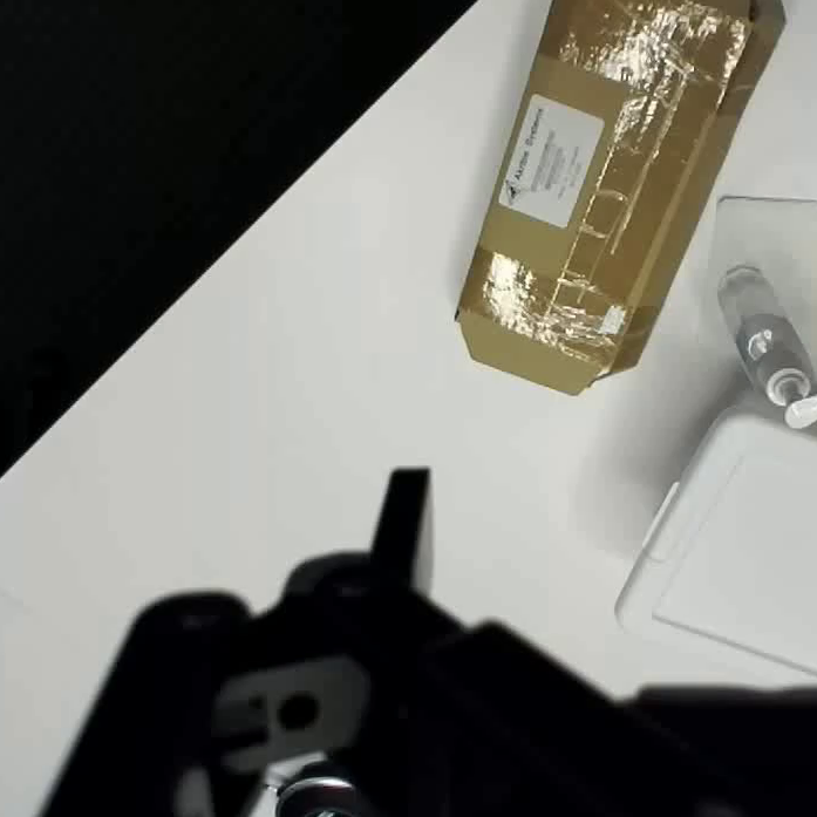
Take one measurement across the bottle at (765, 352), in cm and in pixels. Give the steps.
Physical span: about 4.4 cm
Edge pixels: (744, 370), (795, 329)
Span in pixels = sqrt((795 - 744)^2 + (370 - 329)^2) = 65 px
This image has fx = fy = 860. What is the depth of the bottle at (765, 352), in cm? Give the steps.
Distance = focal length * physical span / span in pixels = 860 * 4.4 / 65 = 58.2 cm
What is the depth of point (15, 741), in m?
0.977
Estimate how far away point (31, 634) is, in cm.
89.9
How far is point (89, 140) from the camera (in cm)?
143.3
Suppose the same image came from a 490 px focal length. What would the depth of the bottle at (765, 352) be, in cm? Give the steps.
Distance = focal length * physical span / span in pixels = 490 * 4.4 / 65 = 33.2 cm
